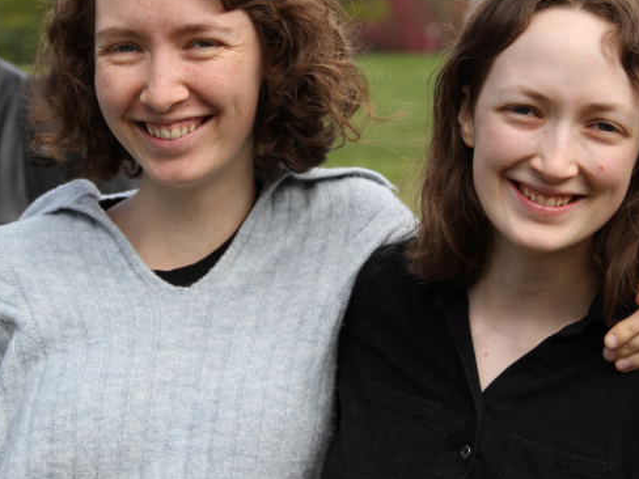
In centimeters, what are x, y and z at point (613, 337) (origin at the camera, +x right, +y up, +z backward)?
(46, -15, -181)

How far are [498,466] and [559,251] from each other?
15.7 inches

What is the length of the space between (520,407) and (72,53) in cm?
108

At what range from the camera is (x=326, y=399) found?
6.75 ft

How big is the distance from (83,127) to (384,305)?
72 centimetres

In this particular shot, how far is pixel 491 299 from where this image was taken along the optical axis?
2.05 m

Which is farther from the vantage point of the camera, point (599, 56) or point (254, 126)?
point (254, 126)

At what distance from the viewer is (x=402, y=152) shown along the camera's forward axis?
40.9 feet

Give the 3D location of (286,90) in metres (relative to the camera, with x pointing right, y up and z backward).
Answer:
(-0.06, 0.28, -2.16)

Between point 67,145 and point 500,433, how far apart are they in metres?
1.07

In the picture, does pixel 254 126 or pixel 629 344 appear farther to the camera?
pixel 254 126

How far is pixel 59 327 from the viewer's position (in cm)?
199

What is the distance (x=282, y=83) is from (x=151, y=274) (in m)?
0.43

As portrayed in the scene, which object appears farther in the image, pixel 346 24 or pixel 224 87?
pixel 346 24

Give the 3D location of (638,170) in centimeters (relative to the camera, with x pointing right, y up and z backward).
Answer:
(55, 12, -195)

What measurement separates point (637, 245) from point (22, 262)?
1.07 meters

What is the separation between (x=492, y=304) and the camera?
2.05 m

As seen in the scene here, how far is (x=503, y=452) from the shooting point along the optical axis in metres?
1.83

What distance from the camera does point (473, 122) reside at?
6.68 ft

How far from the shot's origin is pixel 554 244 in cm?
186

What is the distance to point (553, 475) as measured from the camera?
5.87ft
